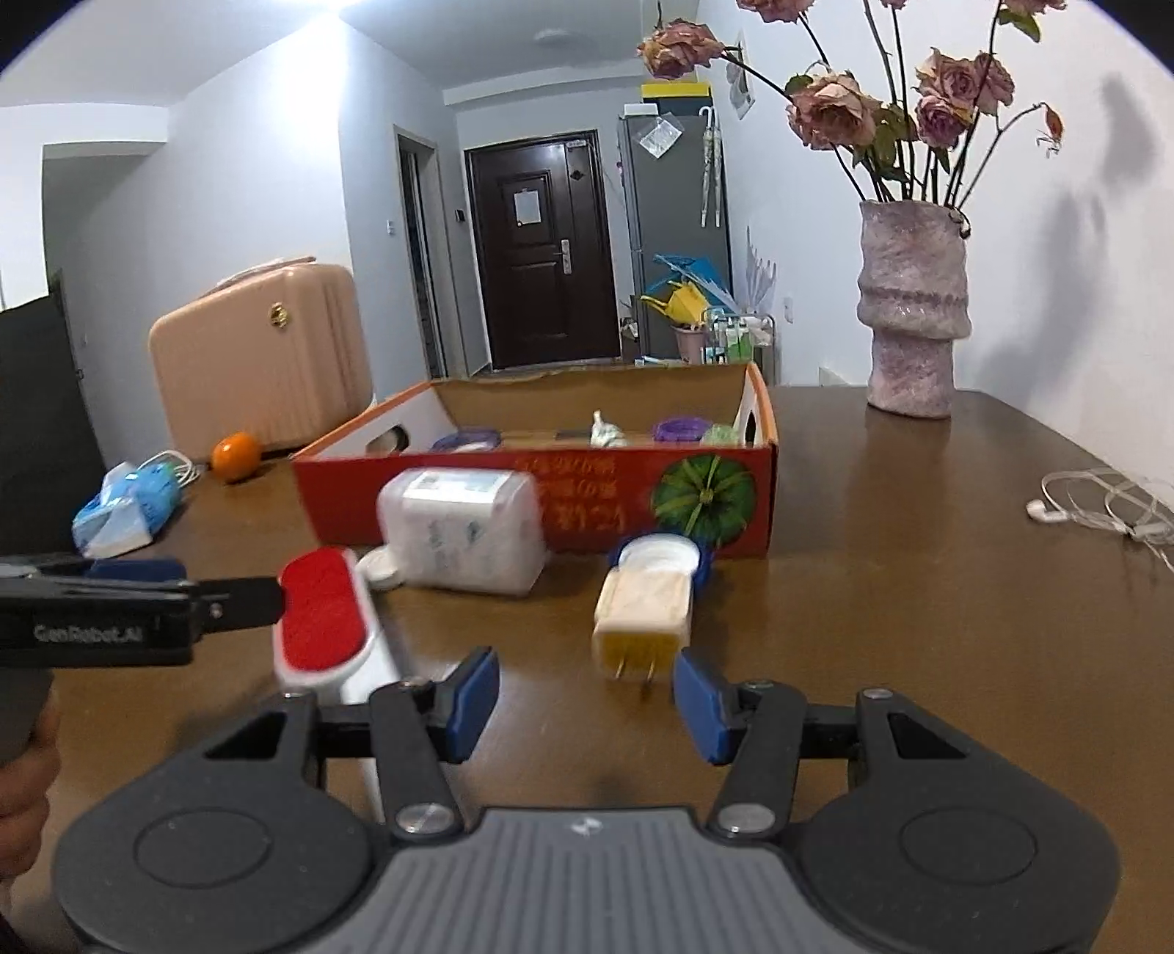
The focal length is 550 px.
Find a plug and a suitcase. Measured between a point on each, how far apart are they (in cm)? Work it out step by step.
Plug: pixel (646, 613), depth ≈ 22.6 cm
Suitcase: pixel (261, 353), depth ≈ 56.6 cm
Difference across the image ≈ 49.8 cm
Depth difference = 56.6 − 22.6 = 34.0 cm
Total distance = √(difference across the image² + depth difference²) = √(49.8² + 34.0²) = 60.3 cm
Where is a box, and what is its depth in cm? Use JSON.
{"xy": [573, 506], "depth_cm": 32.1}
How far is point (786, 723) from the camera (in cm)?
8.5
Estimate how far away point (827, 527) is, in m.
0.339
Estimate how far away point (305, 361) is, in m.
0.574
